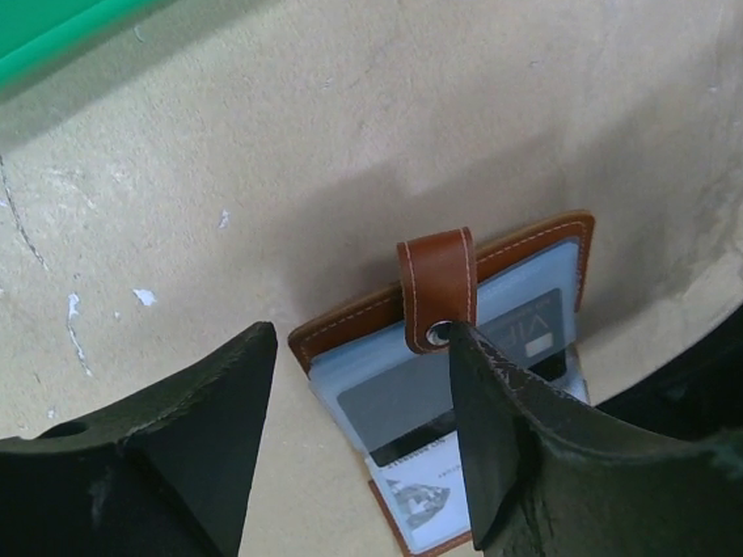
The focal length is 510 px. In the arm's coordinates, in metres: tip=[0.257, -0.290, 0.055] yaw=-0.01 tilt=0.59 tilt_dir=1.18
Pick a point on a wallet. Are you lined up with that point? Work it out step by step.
Wallet: pixel (380, 380)
Spot straight below the gripper: (352, 313)
Error right in the picture ≈ 0.009 m
Error up in the picture ≈ -0.024 m
Picture right, in the arm's axes = (cos(yaw), sin(yaw)) = (cos(-0.01), sin(-0.01)) = (1.000, -0.010)
Picture up, in the arm's axes = (-sin(yaw), cos(yaw)) = (0.010, 1.000)
Move = error right × picture right + error up × picture up = 0.009 × (1.000, -0.010) + (-0.024) × (0.010, 1.000) = (0.009, -0.024) m
New position = tip + move = (0.257, -0.290) + (0.009, -0.024) = (0.266, -0.314) m
Distance to move = √(0.009² + (-0.024)²) = 0.026 m
Lined up (within 0.02 m)? 0.026 ≥ 0.02, so no
